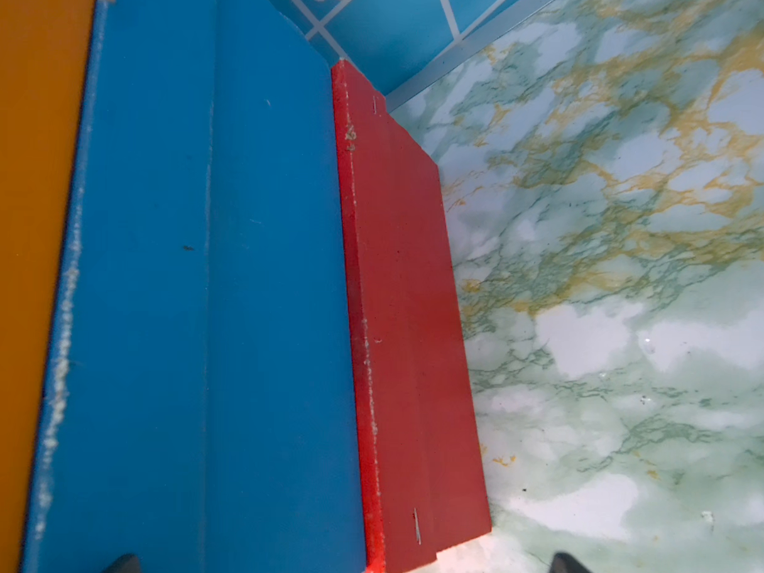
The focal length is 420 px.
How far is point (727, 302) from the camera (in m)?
0.200
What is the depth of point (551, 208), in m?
0.260
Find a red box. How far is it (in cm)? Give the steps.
Position in the image: (404, 328)
Endpoints: (400, 126), (428, 563)
Size in the image = sqrt((428 - 400)**2 + (563 - 126)**2) = 438 px
Real size ~ 23.5 cm
Depth = focal length * real size / size in the image = 420 * 23.5 / 438 = 22.5 cm
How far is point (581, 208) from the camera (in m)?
0.249
